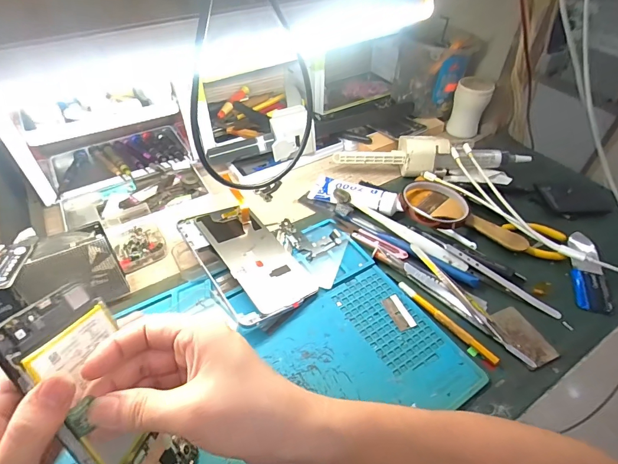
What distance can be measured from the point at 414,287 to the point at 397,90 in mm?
397

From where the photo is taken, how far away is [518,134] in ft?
2.040

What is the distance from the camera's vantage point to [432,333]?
369 millimetres

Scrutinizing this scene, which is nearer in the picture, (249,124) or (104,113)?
(104,113)

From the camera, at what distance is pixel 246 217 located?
1.460 feet

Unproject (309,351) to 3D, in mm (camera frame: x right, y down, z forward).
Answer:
(0, 114, 355)

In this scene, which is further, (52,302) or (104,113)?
(104,113)

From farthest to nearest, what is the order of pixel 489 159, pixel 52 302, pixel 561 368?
1. pixel 489 159
2. pixel 561 368
3. pixel 52 302

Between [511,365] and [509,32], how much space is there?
47.5 cm

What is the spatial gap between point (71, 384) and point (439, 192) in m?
0.453

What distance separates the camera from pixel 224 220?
17.59 inches

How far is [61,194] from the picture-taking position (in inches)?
19.64

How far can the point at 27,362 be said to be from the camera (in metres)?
0.204

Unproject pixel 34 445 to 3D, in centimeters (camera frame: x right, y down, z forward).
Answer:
(-14.1, 10.9, 19.1)

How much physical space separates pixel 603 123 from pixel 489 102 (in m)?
0.935

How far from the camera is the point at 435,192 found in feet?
1.675

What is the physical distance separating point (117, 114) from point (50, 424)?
405 mm

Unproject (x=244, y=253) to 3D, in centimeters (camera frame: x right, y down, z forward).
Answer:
(-7.1, 2.4, 41.4)

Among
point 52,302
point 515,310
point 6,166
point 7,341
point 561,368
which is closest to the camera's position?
point 7,341

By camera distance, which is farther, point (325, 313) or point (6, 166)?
point (6, 166)

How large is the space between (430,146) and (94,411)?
0.476m

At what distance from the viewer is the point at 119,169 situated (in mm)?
524

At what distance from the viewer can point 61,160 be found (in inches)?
21.93
